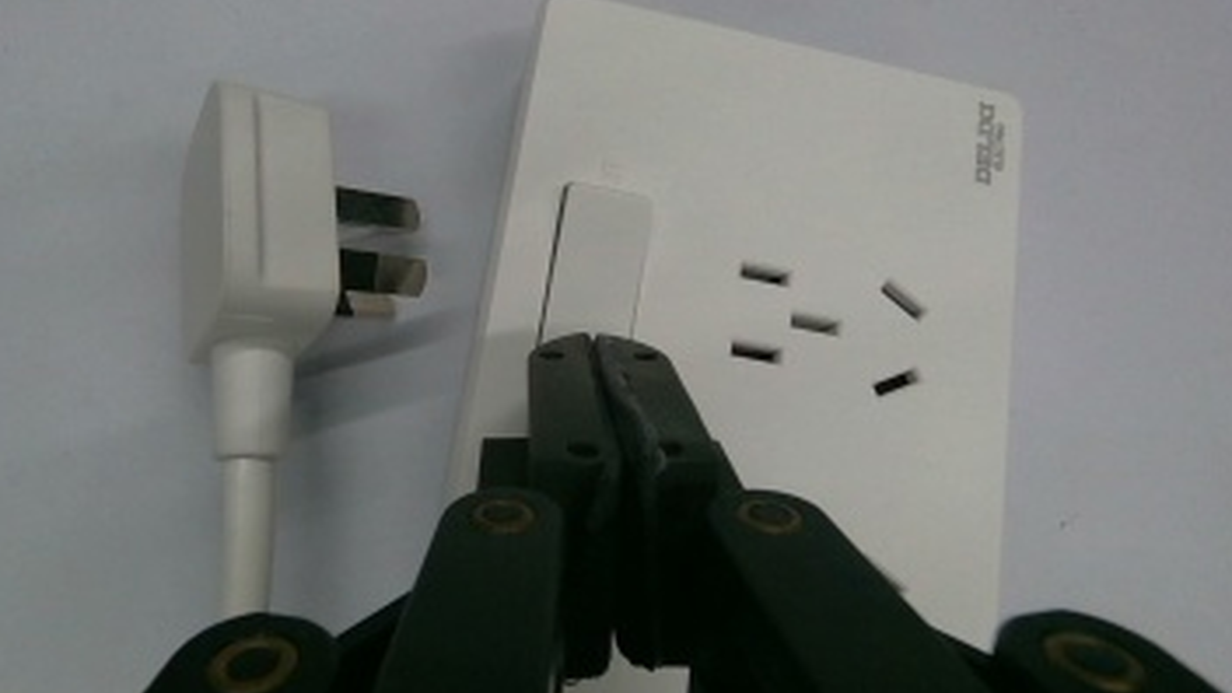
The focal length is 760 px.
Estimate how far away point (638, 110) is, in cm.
12.1
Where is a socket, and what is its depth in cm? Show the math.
Pixel: (764, 197)
Edges: (494, 253), (1006, 372)
Size in the image = √((1006 - 494)² + (372 - 253)²) = 526 px
Real size ≈ 8.4 cm
Depth = focal length · real size / size in the image = 760 · 8.4 / 526 = 12.1 cm
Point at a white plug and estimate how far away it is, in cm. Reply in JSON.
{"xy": [274, 278], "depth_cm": 10.1}
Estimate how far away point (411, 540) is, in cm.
13.0
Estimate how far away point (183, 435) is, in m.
0.129
